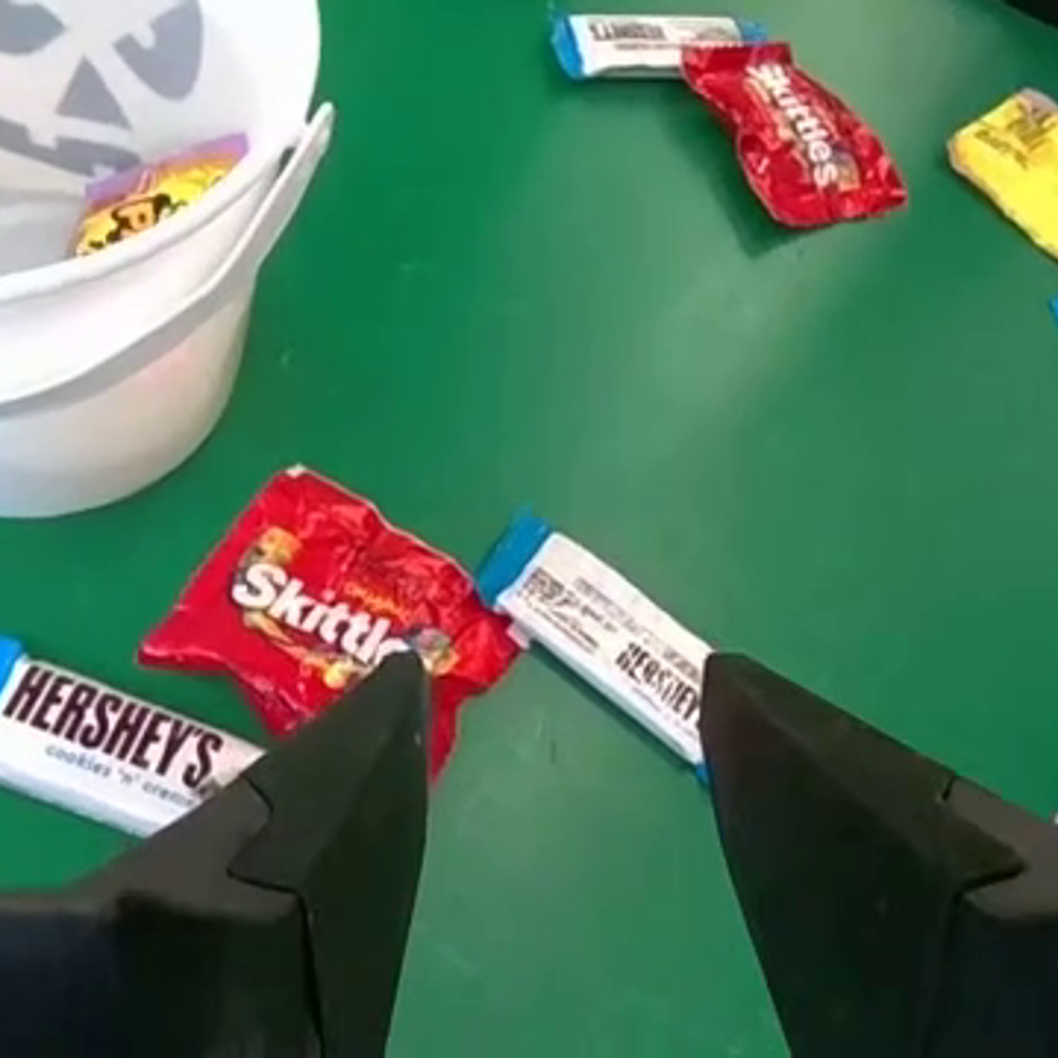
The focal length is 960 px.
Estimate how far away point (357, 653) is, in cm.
24.5
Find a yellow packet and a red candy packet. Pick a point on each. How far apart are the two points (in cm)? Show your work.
Yellow packet: at (1056, 177), depth ≈ 38.5 cm
Red candy packet: at (318, 592), depth ≈ 25.4 cm
Difference in the image plane ≈ 32.0 cm
Depth difference = 38.5 - 25.4 = 13.1 cm
Distance = √(difference in the image plane² + depth difference²) = √(32.0² + 13.1²) = 34.6 cm
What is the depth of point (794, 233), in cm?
35.2
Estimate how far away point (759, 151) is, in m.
0.351
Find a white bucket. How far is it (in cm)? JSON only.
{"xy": [24, 386], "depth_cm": 17.2}
